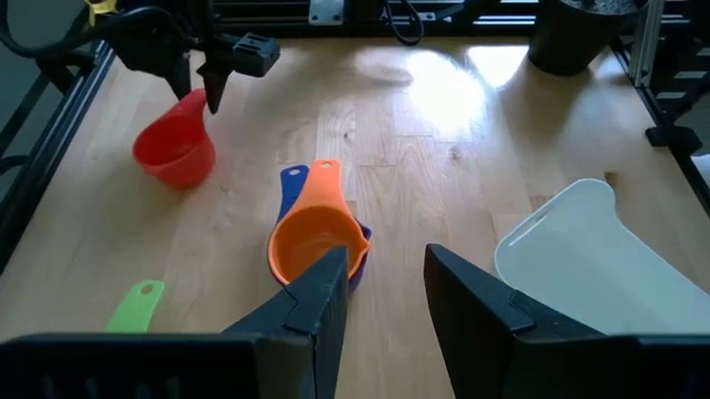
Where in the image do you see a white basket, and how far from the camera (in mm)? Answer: Not in this picture.
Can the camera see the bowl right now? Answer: Yes.
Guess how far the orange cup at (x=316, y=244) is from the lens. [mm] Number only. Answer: 316
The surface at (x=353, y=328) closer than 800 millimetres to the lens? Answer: Yes.
